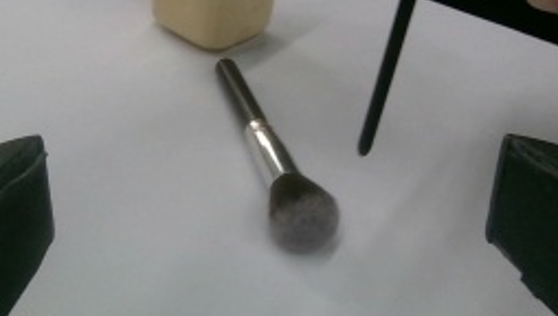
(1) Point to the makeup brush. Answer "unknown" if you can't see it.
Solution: (275, 159)
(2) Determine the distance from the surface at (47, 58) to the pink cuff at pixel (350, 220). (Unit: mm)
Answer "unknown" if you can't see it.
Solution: unknown
